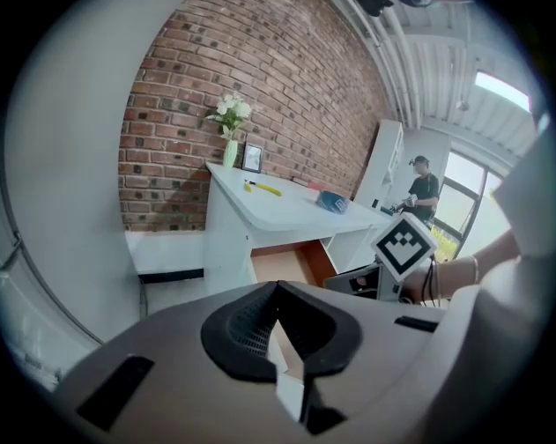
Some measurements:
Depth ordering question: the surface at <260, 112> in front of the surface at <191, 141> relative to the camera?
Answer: no
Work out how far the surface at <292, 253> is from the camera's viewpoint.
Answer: around 18.9 inches
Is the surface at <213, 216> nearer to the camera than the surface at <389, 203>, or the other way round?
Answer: the surface at <213, 216>
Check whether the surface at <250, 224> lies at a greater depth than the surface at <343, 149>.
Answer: no
